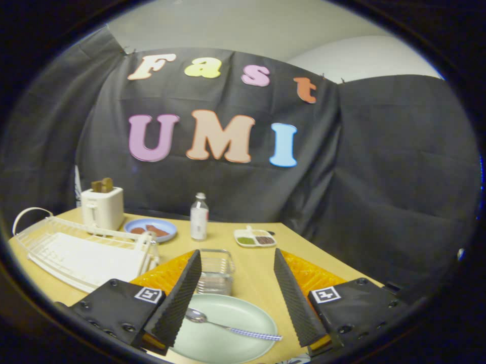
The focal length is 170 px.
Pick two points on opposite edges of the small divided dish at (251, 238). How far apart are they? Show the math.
Physical span ≈ 16.3 cm
Edges: (234, 236), (273, 236)
Span in the image = 273 - 234 = 39 px
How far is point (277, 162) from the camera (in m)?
1.017
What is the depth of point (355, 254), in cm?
80.2
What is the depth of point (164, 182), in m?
0.866
